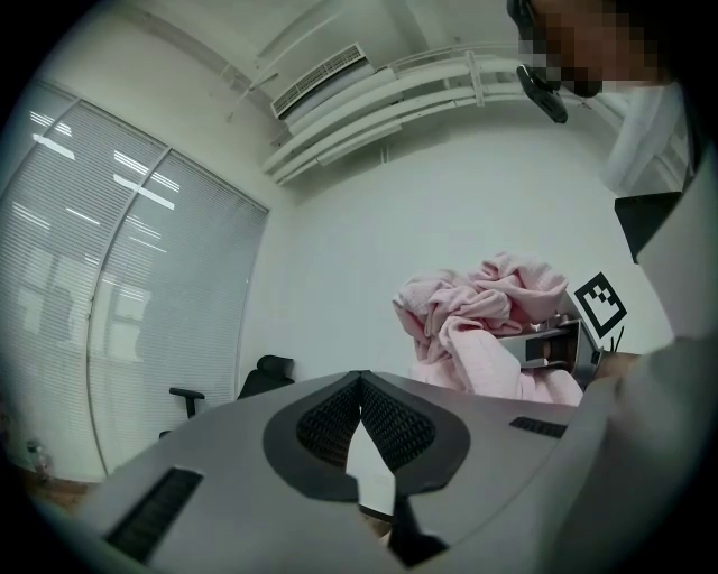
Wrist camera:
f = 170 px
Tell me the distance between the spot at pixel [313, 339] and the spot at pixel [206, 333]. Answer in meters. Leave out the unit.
0.81

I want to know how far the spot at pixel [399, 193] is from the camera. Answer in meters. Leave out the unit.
1.09

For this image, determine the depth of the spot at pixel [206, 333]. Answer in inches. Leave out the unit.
38

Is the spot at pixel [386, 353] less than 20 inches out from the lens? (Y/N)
N.

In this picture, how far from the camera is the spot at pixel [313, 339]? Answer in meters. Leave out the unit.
1.12

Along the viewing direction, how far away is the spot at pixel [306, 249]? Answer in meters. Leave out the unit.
1.44

